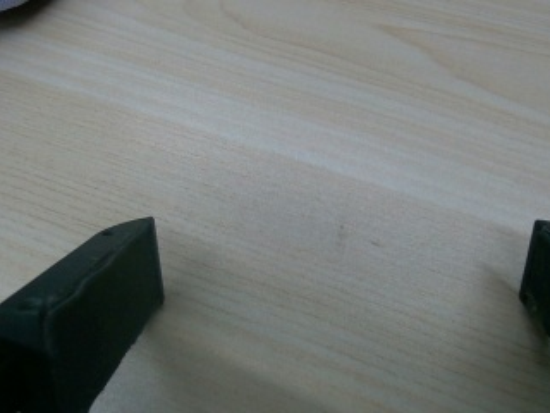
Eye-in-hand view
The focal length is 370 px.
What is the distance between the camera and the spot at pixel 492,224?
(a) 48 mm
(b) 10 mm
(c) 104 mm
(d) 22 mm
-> (c) 104 mm
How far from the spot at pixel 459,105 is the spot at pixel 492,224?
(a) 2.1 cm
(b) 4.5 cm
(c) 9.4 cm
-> (b) 4.5 cm
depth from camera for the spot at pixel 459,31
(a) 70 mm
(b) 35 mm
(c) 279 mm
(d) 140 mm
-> (d) 140 mm
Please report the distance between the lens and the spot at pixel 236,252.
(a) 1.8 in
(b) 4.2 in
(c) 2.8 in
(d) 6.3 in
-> (b) 4.2 in
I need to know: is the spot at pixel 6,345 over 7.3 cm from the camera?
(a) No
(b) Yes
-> (a) No
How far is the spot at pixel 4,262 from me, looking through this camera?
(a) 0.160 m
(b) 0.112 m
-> (b) 0.112 m
